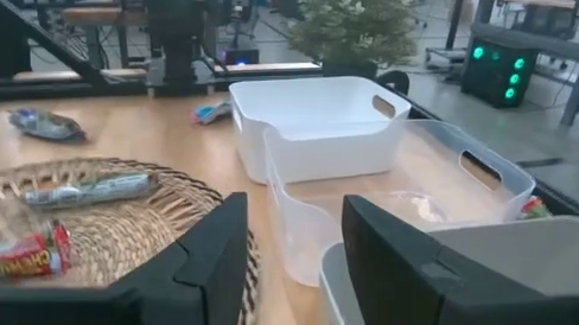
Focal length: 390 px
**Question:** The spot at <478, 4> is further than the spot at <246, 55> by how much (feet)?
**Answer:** 3.7ft, approximately.

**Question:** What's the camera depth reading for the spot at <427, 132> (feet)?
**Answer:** It's about 1.9ft away.

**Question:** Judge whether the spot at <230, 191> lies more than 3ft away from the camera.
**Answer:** No

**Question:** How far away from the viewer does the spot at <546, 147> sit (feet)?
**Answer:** That's 8.8ft.

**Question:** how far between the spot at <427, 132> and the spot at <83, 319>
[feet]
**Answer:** Around 1.9ft, point to point.

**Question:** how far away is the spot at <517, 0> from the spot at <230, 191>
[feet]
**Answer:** That's roughly 12.4ft.

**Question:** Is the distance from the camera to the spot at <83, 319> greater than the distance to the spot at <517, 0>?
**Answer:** No

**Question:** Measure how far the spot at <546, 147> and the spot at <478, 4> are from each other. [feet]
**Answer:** Estimated: 6.0ft.

